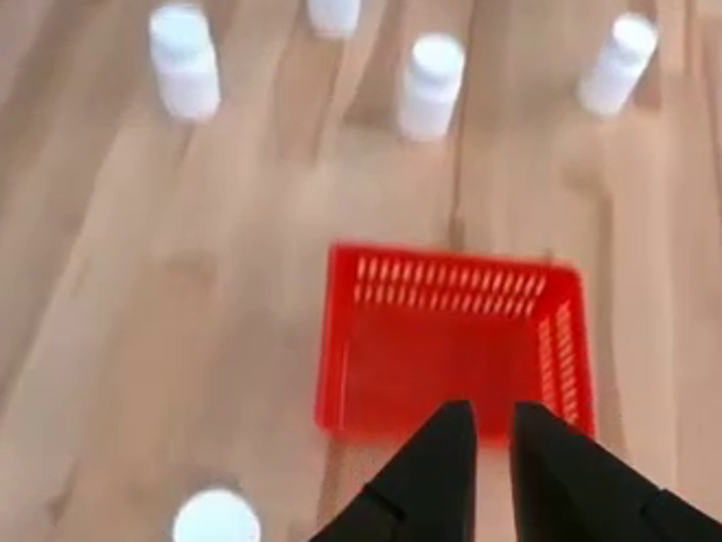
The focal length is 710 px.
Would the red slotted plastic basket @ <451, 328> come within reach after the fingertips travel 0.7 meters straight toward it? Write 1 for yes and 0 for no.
1
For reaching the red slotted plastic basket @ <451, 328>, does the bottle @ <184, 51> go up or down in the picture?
Down.
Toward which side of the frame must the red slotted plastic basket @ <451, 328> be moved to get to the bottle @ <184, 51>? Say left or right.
Left.
